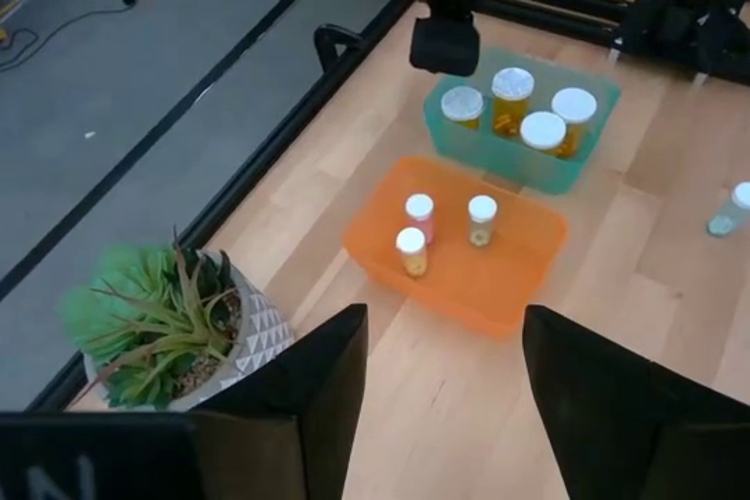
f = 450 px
The orange bin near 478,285 lies to the gripper's right.
The TCP must translate sideways to align with the small white-capped medicine bottle near 747,202, by 12.0 in to the right.
For the fingertips to be even with the orange bin, the arm must advance 12.9 in.
The forward distance from the fingertips along the tool axis to the small white-capped medicine bottle near 747,202 is 12.0 in.
